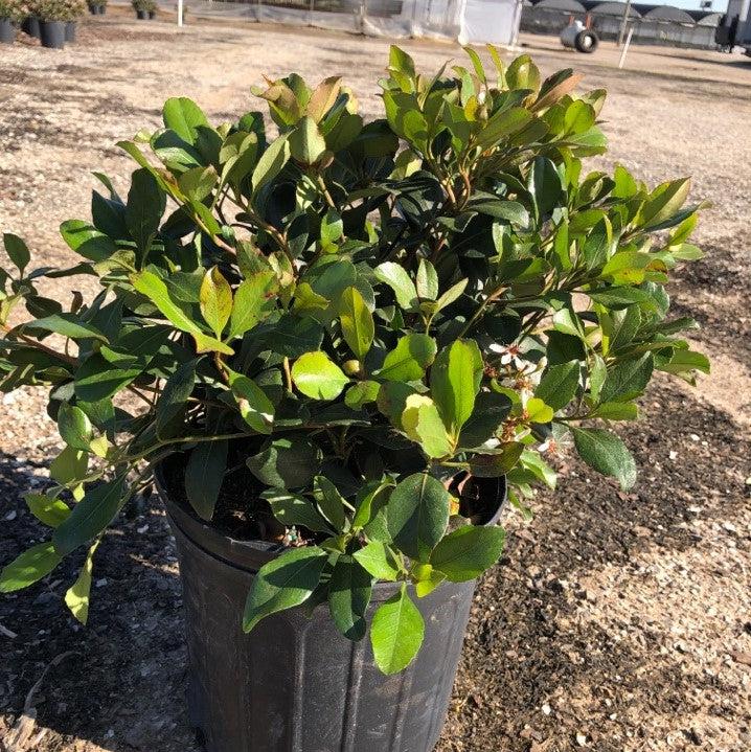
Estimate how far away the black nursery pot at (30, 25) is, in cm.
1139.1
